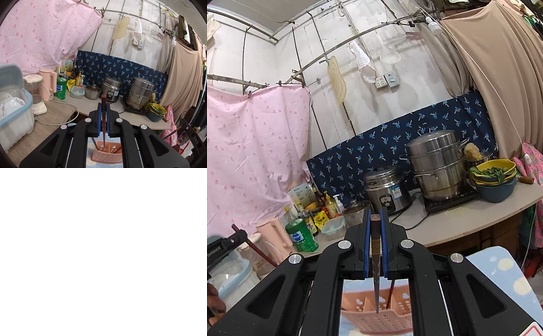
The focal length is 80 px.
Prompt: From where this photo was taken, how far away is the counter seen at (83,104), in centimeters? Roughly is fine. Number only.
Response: 72

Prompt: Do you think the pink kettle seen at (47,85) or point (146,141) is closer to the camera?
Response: point (146,141)

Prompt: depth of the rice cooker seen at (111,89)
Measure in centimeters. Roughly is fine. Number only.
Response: 86

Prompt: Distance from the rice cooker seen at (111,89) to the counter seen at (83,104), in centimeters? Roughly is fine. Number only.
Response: 35

